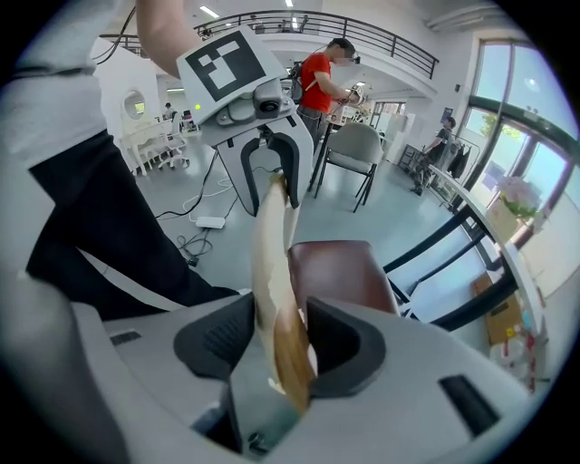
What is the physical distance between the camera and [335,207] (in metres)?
1.357

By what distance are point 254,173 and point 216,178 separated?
1.616 ft

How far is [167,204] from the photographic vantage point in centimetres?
118.4

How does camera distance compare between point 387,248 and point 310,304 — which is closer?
point 310,304

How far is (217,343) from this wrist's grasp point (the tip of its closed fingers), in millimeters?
59

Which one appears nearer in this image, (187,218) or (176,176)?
(187,218)

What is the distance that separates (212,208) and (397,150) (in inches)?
200.56

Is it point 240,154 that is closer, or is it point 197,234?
point 240,154

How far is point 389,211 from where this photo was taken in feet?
4.837

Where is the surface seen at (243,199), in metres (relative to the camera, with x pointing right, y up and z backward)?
(-0.046, 0.036, -0.150)

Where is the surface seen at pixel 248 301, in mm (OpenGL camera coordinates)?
(-25, -50, -89)

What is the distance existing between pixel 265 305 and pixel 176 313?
55mm

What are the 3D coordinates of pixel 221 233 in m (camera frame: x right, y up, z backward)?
(-0.474, -0.018, -0.993)

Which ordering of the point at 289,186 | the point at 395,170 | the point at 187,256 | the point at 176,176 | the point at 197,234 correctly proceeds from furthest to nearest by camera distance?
the point at 395,170, the point at 176,176, the point at 197,234, the point at 187,256, the point at 289,186

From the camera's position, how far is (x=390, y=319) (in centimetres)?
4.9

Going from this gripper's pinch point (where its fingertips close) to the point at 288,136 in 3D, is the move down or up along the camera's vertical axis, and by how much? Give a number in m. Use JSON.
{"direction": "up", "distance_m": 0.159}

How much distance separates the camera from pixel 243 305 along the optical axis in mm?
83

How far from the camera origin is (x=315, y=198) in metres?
1.428

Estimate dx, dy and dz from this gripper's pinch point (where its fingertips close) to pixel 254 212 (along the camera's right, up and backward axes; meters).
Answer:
(-0.028, 0.075, -0.052)

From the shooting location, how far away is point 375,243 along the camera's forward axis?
1.102m

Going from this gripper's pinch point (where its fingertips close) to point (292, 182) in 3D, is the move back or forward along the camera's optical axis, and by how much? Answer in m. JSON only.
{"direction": "forward", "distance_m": 0.056}

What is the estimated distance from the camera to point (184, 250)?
2.823 ft

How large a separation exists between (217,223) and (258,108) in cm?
103.7

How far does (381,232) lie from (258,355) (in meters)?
1.424

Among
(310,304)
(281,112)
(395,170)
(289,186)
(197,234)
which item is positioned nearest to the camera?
(310,304)

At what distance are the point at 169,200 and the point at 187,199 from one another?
0.246 metres

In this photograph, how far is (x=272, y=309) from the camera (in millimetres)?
83
